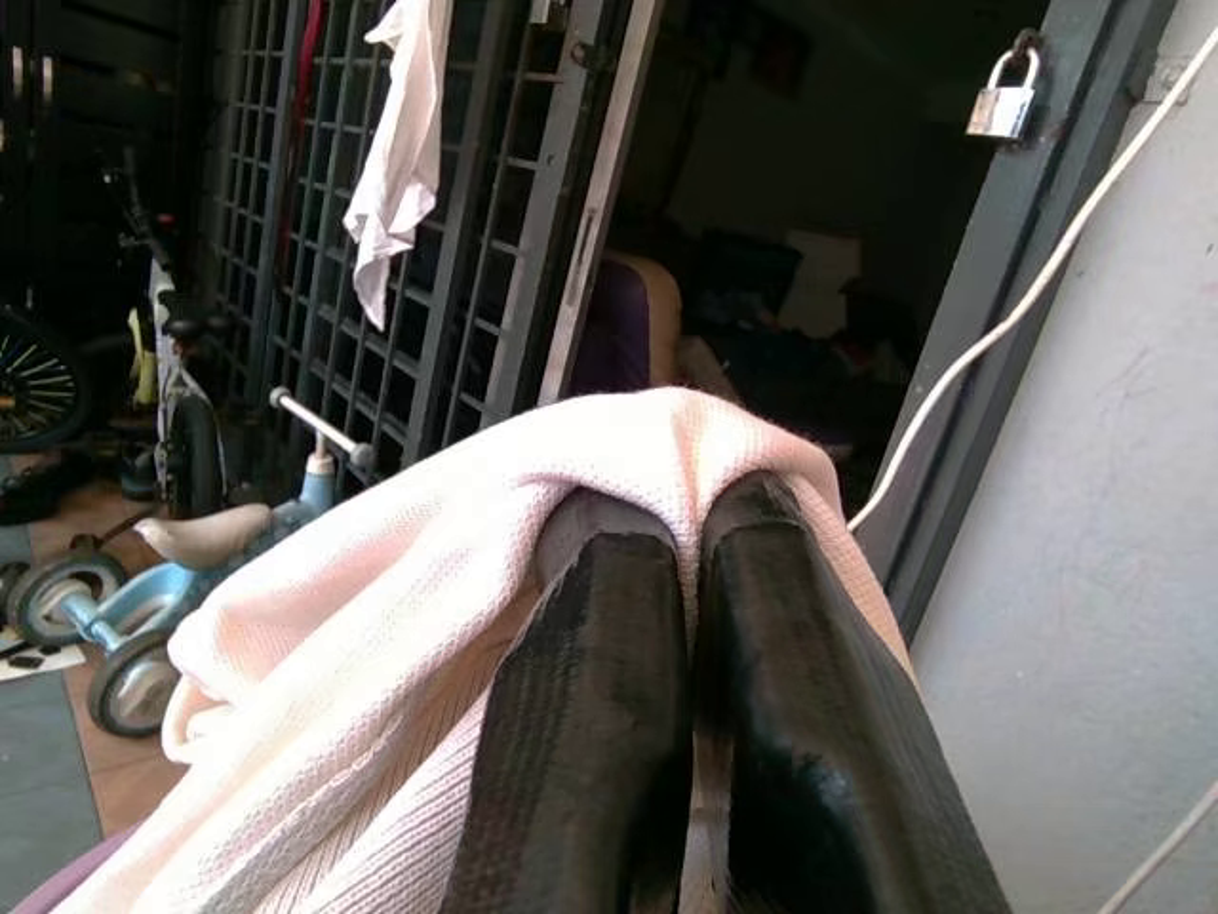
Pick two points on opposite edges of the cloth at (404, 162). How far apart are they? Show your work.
Actual size ≈ 11.2 cm
Endpoints: (368, 158), (438, 167)
Size in pixels = √((438 − 368)² + (167 − 158)²) = 71 px
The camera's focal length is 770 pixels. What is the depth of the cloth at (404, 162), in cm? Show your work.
Distance = focal length × actual size / size in pixels = 770 × 11.2 / 71 = 121.5 cm
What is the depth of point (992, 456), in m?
0.766
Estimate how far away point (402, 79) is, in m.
1.107
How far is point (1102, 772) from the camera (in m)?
0.717
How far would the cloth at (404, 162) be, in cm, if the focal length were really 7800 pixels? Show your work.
Distance = focal length × actual size / size in pixels = 7800 × 11.2 / 71 = 1230.4 cm
